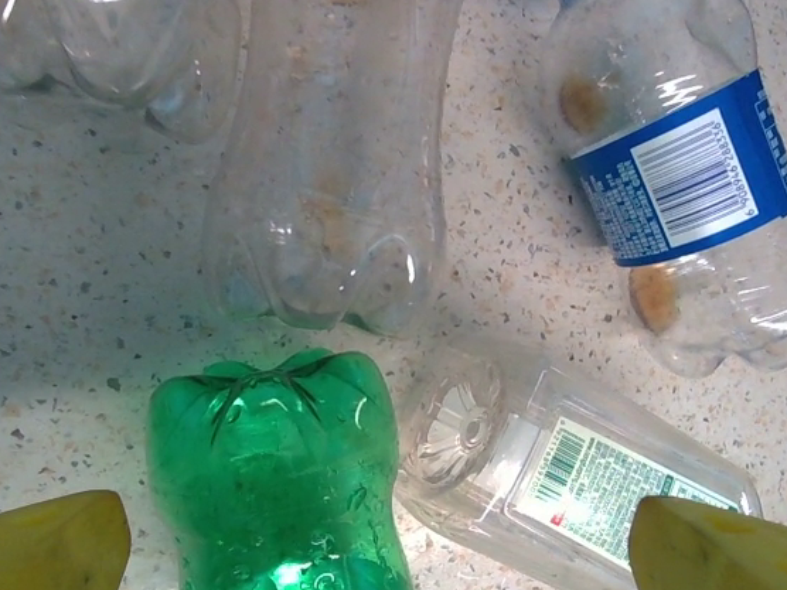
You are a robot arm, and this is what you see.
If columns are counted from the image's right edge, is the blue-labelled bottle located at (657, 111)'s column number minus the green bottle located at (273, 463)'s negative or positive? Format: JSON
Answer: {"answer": "negative"}
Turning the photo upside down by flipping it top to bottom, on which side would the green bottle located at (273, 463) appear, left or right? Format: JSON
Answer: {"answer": "left"}
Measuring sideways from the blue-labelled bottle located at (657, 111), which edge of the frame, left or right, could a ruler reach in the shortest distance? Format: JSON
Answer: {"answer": "right"}
